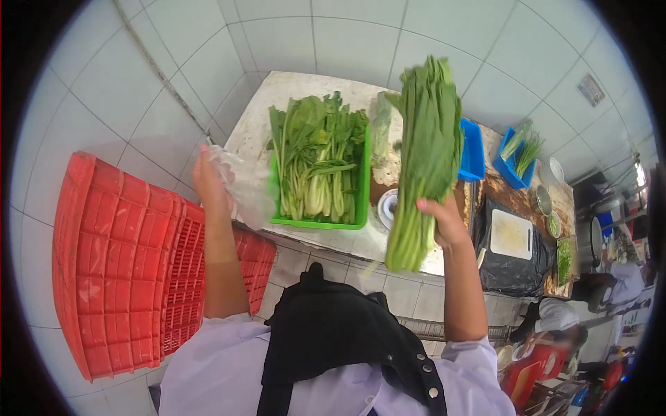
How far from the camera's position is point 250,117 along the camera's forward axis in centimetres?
84.9

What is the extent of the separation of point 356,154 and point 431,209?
46.7 cm

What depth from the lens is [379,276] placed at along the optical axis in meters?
1.576

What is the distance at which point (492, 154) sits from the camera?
2.820 ft

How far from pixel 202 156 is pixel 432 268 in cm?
77.9

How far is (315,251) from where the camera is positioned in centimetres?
158.7

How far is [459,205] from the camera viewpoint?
2.577 feet

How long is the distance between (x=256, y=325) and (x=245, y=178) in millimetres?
671

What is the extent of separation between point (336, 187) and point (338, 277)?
3.536ft

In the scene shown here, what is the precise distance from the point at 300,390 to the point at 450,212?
0.341 meters

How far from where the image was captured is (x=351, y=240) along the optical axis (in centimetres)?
73.8

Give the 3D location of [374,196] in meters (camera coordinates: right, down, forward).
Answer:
(0.137, -0.073, 0.792)

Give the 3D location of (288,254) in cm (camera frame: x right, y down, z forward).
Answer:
(-39.1, 29.7, 162.8)

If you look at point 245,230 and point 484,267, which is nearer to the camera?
point 484,267

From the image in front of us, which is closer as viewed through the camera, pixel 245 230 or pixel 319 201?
pixel 319 201

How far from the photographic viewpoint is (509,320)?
134.8 cm

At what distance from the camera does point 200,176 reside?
1.098 feet

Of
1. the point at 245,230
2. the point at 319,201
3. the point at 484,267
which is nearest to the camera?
the point at 319,201

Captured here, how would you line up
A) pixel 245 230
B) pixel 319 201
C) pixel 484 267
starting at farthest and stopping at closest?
pixel 245 230 > pixel 484 267 > pixel 319 201

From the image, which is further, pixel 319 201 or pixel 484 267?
pixel 484 267

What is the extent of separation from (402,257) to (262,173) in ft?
2.117

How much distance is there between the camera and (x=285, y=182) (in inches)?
27.04

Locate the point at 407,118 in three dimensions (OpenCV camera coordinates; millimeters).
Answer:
(112, -157, 305)
